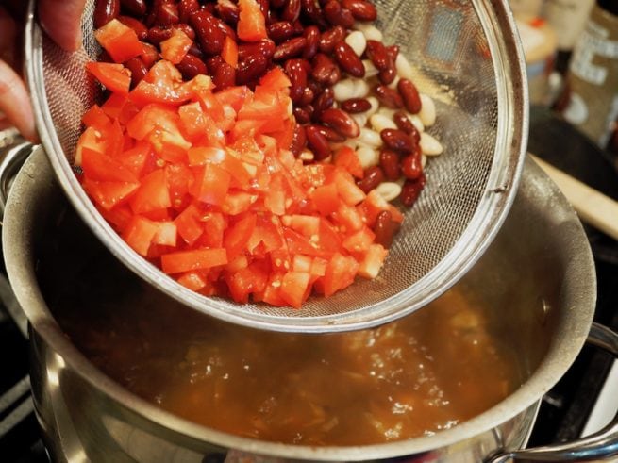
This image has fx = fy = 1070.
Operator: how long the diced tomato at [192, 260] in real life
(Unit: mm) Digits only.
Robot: 27
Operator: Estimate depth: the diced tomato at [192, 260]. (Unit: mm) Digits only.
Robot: 439
